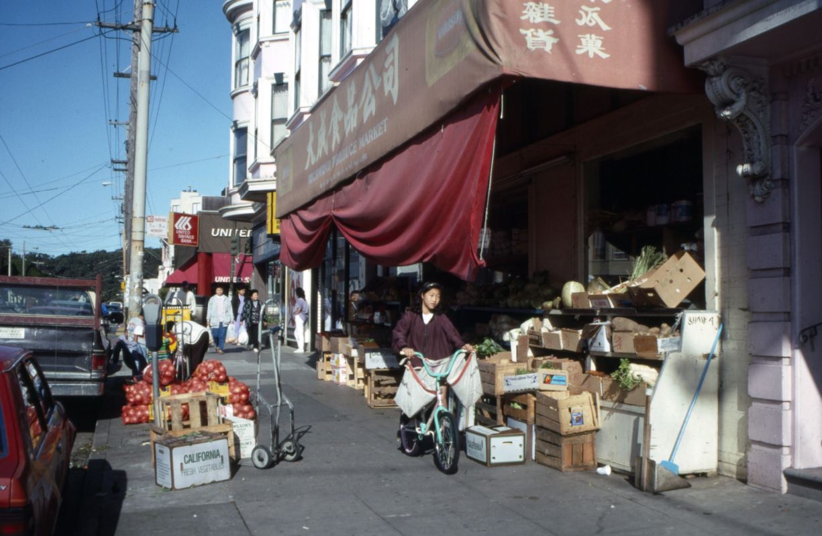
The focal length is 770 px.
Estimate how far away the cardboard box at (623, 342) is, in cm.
744.9
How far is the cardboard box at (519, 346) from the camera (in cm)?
897.7
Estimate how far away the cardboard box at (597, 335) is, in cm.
777.3
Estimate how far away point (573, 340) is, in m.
8.172
